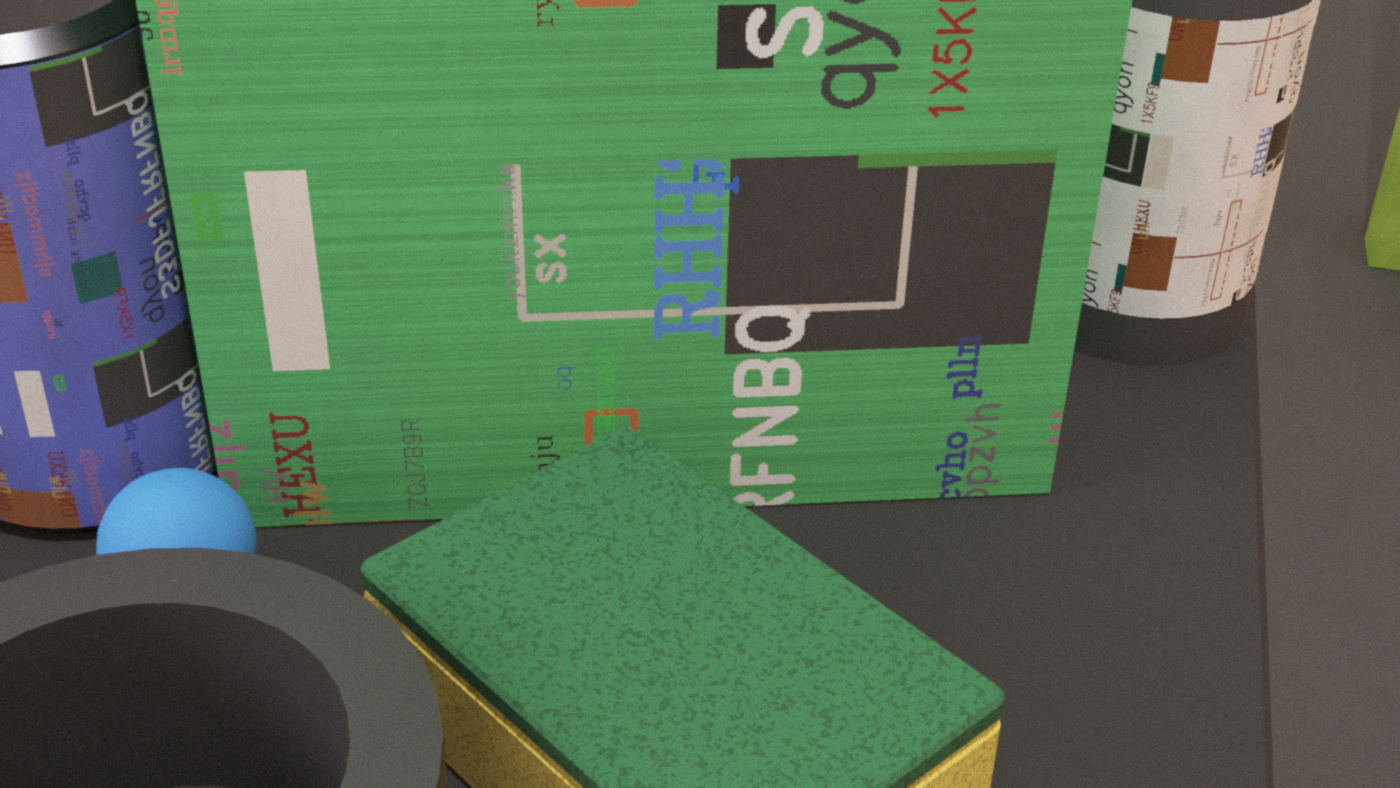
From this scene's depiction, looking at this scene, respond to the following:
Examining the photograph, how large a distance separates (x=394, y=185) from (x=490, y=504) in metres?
0.07

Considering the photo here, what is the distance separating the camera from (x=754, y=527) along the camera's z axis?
0.37m

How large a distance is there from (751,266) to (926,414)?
5.8cm

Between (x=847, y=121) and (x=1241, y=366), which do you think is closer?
(x=847, y=121)

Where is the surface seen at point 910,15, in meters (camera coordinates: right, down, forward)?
(0.041, -0.074, 0.360)

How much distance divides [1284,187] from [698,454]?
2073mm

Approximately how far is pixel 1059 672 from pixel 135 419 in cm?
20.7

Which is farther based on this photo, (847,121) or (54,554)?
(54,554)

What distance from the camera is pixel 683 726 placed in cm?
32.5

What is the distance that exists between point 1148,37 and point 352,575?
0.723 feet

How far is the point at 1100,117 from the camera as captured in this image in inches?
14.85

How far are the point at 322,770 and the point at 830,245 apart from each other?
0.15m

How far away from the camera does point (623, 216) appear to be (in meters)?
0.38

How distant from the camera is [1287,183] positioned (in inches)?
92.31

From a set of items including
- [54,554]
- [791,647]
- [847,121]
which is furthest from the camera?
[54,554]

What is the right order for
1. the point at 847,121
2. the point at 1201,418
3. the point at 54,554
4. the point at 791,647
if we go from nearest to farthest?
the point at 791,647
the point at 847,121
the point at 54,554
the point at 1201,418

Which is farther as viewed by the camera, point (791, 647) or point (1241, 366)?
point (1241, 366)

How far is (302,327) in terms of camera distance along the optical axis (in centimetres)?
39.0

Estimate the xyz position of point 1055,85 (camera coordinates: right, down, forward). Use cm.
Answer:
(7.2, -6.2, 37.2)

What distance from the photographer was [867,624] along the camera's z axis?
34.7cm

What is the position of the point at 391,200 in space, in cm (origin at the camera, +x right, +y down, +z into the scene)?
(-6.3, -3.9, 37.4)

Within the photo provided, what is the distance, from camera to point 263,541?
0.42 metres

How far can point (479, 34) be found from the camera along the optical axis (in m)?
0.35
